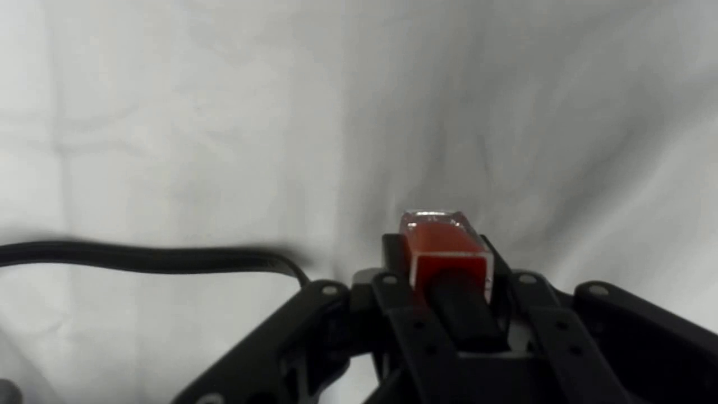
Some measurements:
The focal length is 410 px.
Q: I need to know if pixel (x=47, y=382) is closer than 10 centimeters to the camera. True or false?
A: False
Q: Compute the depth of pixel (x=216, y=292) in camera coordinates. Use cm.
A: Approx. 22.5 centimeters
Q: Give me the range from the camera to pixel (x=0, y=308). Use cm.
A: Approx. 23.5 centimeters
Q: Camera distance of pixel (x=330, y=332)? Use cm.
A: Approx. 11.3 centimeters
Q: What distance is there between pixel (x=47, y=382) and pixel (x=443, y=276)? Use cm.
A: Approx. 25.7 centimeters
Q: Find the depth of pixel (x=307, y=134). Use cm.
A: Approx. 20.0 centimeters
